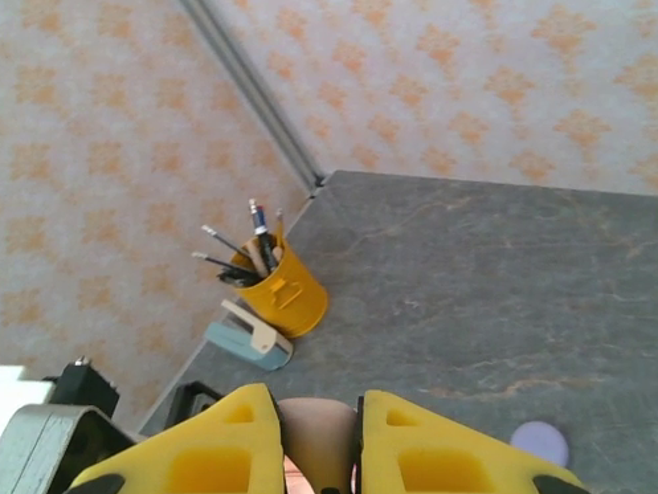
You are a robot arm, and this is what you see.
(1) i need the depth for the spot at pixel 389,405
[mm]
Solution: about 84 mm
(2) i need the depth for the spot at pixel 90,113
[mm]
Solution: about 692 mm
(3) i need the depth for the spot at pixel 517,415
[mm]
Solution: about 507 mm
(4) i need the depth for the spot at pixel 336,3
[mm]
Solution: about 635 mm
